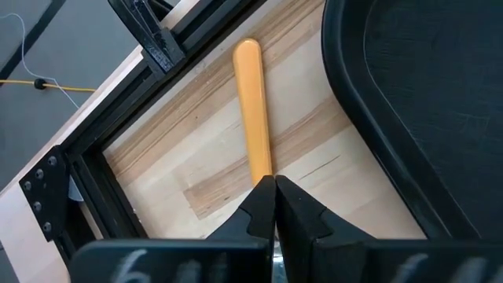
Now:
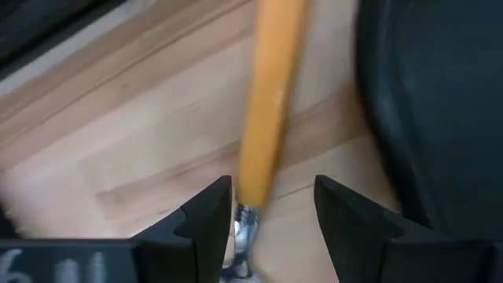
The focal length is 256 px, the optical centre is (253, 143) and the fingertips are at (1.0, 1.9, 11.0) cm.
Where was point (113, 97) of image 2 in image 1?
[190, 125]
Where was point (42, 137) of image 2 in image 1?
[150, 158]
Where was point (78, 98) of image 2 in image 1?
[170, 129]
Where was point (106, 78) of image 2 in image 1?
[185, 114]
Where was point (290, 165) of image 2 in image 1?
[305, 153]
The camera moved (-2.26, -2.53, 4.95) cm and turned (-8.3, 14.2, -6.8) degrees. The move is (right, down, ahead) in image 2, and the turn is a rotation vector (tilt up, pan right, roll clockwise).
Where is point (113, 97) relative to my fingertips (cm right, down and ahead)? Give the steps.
In image 1: (190, 125)
Lens distortion: small
Corrected for the turn = (190, 125) rotated by (8.3, -14.2, 6.8) degrees = (120, 71)
Parallax in y = 71 - 97 = -26 px
Pixels from centre = 71 - 143 = -72 px
Depth = (focal length · move down - pixels from centre · move ahead) / parallax = (256 · (-2.53) - (-72) · 4.95) / (-26) = (-647.68 - (-356.4)) / (-26) = -291.28 / (-26) = 11.2 cm
Right of the camera = (x - centre x) · depth / focal length = (113 - 253) · 11.2 / 256 = -6.1 cm
Down from the camera = (y - centre y) · depth / focal length = (97 - 143) · 11.2 / 256 = -2.0 cm
Offset = (right, down, depth) - fingertips = (-6.1, -2.0, 11.2) - (1.0, 1.9, 11.0) = (-7.1, -3.9, 0.2) cm
Would the fingertips close on that exact spot? no
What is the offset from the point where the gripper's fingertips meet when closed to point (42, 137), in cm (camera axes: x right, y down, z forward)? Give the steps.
In image 1: (150, 158)
Lens distortion: small
Corrected for the turn = (150, 158) rotated by (8.3, -14.2, 6.8) degrees = (66, 102)
Parallax in y = 102 - 137 = -35 px
Pixels from centre = 102 - 143 = -41 px
Depth = (focal length · move down - pixels from centre · move ahead) / parallax = (256 · (-2.53) - (-41) · 4.95) / (-35) = (-647.68 - (-202.95)) / (-35) = -444.73 / (-35) = 12.7 cm
Right of the camera = (x - centre x) · depth / focal length = (42 - 253) · 12.7 / 256 = -10.5 cm
Down from the camera = (y - centre y) · depth / focal length = (137 - 143) · 12.7 / 256 = -0.3 cm
Offset = (right, down, depth) - fingertips = (-10.5, -0.3, 12.7) - (1.0, 1.9, 11.0) = (-11.5, -2.2, 1.7) cm
Would the fingertips close on that exact spot? no
